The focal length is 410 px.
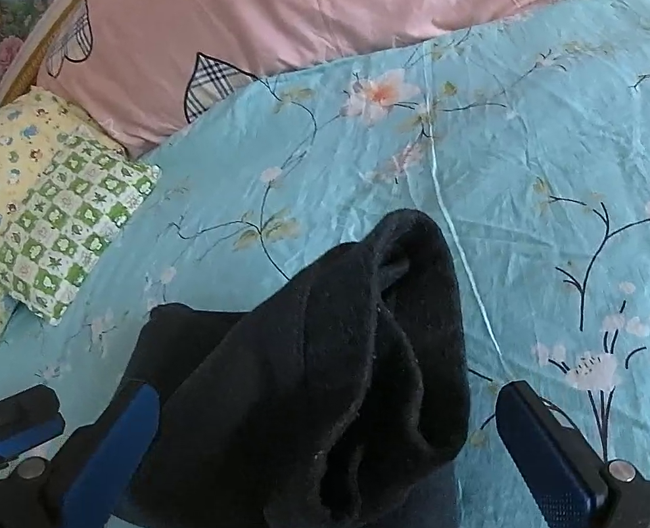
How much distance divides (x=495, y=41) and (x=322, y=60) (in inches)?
10.52

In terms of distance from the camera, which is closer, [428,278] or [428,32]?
[428,278]

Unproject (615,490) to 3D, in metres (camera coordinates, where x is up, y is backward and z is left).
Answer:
(-0.045, -0.055, -0.058)

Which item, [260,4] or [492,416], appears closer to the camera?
[492,416]

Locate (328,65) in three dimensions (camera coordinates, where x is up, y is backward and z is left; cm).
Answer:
(30.5, -56.7, -0.5)

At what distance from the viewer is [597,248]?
186mm

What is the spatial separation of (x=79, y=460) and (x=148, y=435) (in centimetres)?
3.0

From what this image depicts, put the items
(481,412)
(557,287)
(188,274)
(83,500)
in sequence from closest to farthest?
(83,500) < (481,412) < (557,287) < (188,274)

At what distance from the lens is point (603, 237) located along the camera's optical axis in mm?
188

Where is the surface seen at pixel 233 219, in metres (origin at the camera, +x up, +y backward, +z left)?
(0.052, -0.453, 0.105)

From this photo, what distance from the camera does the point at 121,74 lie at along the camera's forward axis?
24.48 inches

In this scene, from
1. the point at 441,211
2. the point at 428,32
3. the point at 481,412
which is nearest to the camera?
the point at 481,412

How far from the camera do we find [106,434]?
0.077 metres

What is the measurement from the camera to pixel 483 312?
205 mm

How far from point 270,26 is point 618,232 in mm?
548

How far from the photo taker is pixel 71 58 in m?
0.605

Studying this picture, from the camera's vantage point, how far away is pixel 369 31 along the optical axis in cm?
51.9

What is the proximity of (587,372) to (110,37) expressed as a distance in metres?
0.802

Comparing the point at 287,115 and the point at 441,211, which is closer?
the point at 441,211

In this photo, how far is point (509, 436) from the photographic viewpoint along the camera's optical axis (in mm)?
98

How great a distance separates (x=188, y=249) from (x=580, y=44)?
51.0cm

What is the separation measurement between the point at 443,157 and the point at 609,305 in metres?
0.207

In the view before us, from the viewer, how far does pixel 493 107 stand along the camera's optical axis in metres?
0.331
